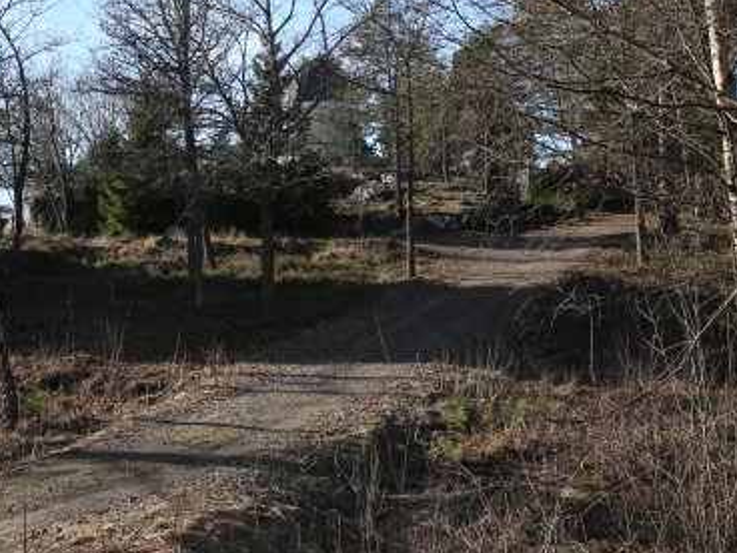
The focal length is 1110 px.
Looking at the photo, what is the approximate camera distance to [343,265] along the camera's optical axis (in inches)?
1071

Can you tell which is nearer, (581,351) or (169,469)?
(169,469)

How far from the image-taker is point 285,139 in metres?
21.3

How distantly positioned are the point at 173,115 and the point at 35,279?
577 centimetres

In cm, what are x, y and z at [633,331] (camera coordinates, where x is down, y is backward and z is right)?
(93, -1951, 439)

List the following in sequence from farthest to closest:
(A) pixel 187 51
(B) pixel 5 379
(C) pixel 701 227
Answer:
(A) pixel 187 51, (B) pixel 5 379, (C) pixel 701 227

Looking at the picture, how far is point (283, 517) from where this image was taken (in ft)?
33.8

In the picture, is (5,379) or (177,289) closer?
(5,379)

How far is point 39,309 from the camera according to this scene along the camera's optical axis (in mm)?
22510

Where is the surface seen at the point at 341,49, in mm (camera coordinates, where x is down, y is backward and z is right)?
(-4190, -20684, -523)

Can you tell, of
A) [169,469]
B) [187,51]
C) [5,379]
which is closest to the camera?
[169,469]

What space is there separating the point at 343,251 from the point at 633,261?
779 centimetres

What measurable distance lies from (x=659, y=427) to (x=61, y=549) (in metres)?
5.05

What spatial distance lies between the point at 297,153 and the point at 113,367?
19.9 ft

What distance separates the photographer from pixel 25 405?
49.5 feet

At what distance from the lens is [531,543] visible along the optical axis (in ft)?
30.3

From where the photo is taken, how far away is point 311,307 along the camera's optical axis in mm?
22944

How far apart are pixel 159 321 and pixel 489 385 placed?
807 cm

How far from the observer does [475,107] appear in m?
6.23

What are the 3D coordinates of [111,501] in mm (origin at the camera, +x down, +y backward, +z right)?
(2212, -10635, -2513)

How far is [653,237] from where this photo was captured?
39.1 feet

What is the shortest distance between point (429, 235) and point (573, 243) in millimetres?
7357

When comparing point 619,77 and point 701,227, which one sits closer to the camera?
point 619,77
